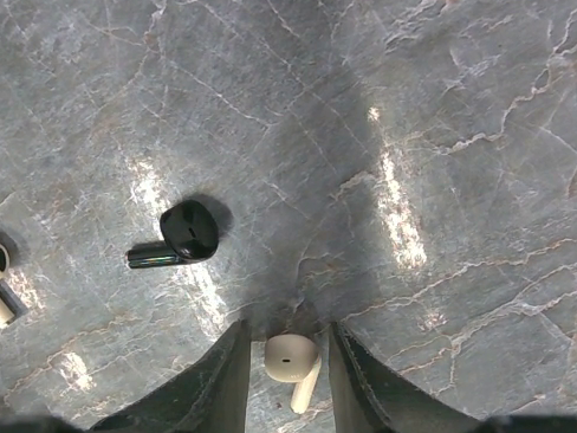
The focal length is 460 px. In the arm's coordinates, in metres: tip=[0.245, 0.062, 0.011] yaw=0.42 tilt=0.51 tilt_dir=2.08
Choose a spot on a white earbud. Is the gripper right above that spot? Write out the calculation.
White earbud: pixel (291, 356)
Going straight down, the gripper lands at: (289, 334)
Gap right in the picture ≈ 0.001 m
Gap up in the picture ≈ -0.006 m
Picture right, in the arm's axes = (cos(yaw), sin(yaw)) = (cos(0.42), sin(0.42)) = (0.913, 0.408)
Picture up, in the arm's axes = (-sin(yaw), cos(yaw)) = (-0.408, 0.913)
Move = gap right × picture right + gap up × picture up = 0.001 × (0.913, 0.408) + (-0.006) × (-0.408, 0.913) = (0.003, -0.005) m
Target = tip + move = (0.245, 0.062) + (0.003, -0.005) = (0.248, 0.057) m
Distance to move = √(0.003² + (-0.005)²) = 0.006 m
Lined up (within 0.02 m)? 0.006 < 0.02, so yes
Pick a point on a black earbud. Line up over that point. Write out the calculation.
Black earbud: pixel (188, 226)
Going straight down, the gripper lands at: (289, 334)
Gap right in the picture ≈ -0.028 m
Gap up in the picture ≈ 0.038 m
Picture right, in the arm's axes = (cos(yaw), sin(yaw)) = (cos(0.42), sin(0.42)) = (0.913, 0.408)
Picture up, in the arm's axes = (-sin(yaw), cos(yaw)) = (-0.408, 0.913)
Move = gap right × picture right + gap up × picture up = -0.028 × (0.913, 0.408) + 0.038 × (-0.408, 0.913) = (-0.041, 0.023) m
Target = tip + move = (0.245, 0.062) + (-0.041, 0.023) = (0.204, 0.085) m
Distance to move = √((-0.041)² + 0.023²) = 0.047 m
Lined up before moving (within 0.02 m)? 0.047 ≥ 0.02, so no
